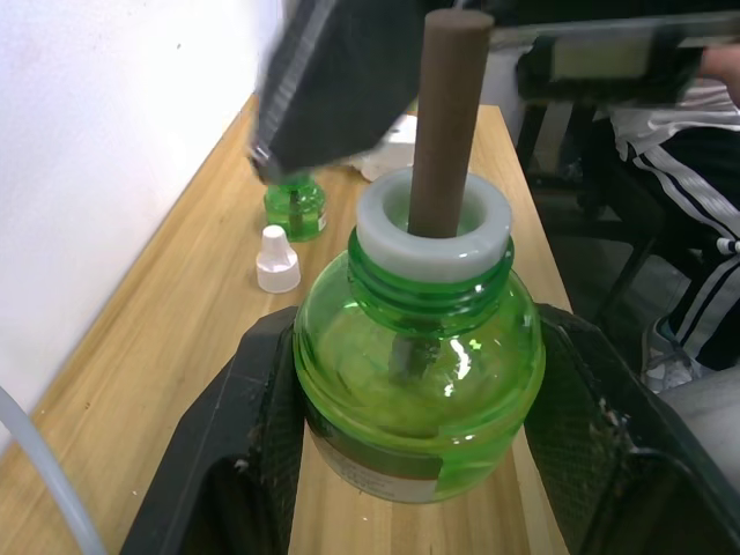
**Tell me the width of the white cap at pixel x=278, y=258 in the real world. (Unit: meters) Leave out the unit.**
0.027

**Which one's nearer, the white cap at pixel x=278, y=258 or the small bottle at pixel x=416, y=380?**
small bottle

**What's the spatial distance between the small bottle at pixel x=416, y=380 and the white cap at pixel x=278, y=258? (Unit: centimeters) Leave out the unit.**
23.2

